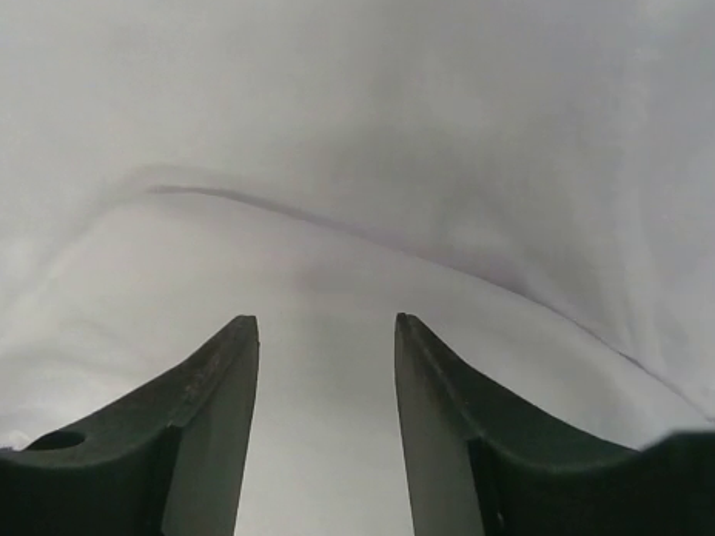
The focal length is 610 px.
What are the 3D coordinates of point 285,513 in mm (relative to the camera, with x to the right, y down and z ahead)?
(-30, 104, 257)

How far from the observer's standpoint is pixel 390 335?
0.21m

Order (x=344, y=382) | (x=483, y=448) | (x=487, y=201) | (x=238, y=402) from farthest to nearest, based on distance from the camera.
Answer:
(x=344, y=382)
(x=487, y=201)
(x=238, y=402)
(x=483, y=448)

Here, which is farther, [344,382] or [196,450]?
[344,382]

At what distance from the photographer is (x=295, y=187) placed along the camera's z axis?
202 mm

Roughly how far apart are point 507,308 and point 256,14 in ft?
0.40

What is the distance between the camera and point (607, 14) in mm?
161

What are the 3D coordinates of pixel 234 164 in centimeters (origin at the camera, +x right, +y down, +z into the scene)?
(-4.2, -3.5, 20.4)

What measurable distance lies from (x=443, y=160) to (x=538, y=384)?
0.270ft

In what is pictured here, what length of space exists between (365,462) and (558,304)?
0.10 m

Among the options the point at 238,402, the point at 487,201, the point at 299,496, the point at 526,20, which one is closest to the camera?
the point at 238,402

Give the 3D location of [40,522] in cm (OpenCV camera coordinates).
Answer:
(-2.4, 2.0, 4.6)

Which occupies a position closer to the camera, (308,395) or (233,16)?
(233,16)

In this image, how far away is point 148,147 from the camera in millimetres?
210

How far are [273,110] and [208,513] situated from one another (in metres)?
0.14

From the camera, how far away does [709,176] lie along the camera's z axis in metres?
0.17

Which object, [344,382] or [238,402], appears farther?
[344,382]

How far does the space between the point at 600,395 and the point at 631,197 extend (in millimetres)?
67

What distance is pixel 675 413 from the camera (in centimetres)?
19.9

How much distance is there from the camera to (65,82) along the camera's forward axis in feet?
0.68

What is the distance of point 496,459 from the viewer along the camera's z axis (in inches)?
2.55

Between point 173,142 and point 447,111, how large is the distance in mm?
94

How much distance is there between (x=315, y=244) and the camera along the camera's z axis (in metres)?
0.21
